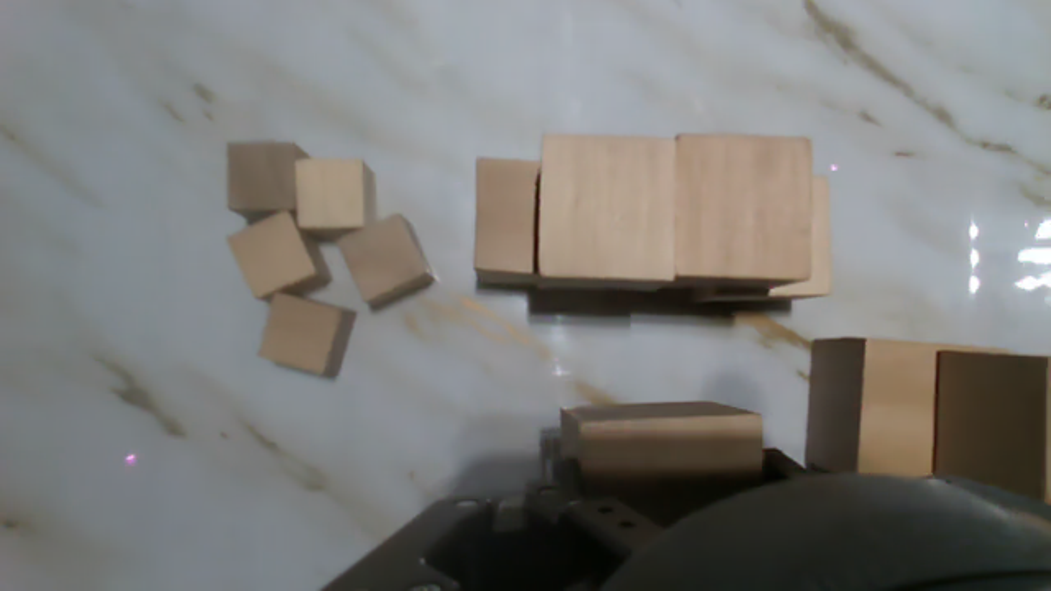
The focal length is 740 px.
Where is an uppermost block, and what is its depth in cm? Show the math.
Pixel: (260, 161)
Opposite edges: (267, 142), (267, 214)
Size in pixels = 214 - 142 = 72 px
True size ≈ 3.2 cm
Distance from the camera = focal length × true size / size in pixels = 740 × 3.2 / 72 = 32.9 cm
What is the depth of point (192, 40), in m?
0.355
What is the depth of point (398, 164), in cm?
35.7
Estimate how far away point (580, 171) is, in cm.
26.1
